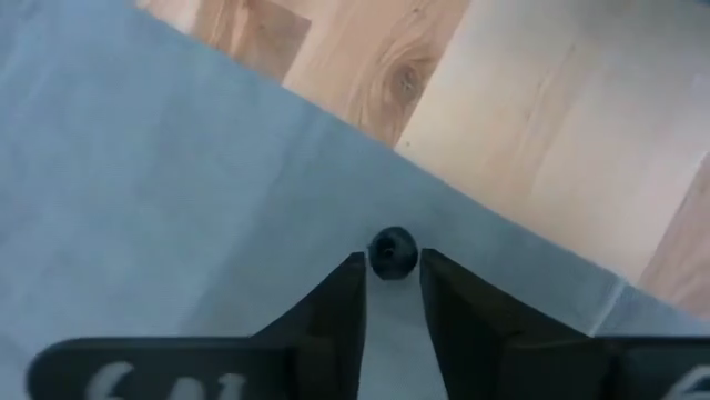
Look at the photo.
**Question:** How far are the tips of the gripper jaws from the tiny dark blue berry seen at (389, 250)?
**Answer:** Something like 0.2in.

